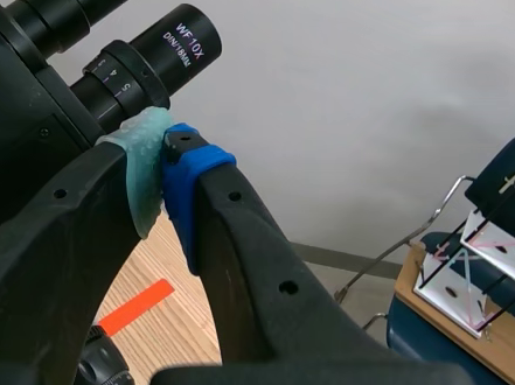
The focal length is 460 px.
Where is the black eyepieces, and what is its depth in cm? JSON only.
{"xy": [162, 53], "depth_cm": 18.1}
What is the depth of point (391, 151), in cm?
125.4
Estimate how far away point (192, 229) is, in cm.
10.3
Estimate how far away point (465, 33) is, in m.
1.024
